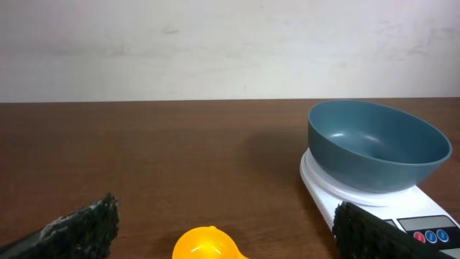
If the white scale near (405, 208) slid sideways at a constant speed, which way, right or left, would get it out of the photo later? left
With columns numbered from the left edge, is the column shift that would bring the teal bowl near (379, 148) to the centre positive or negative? negative
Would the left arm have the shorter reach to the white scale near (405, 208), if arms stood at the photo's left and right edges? no
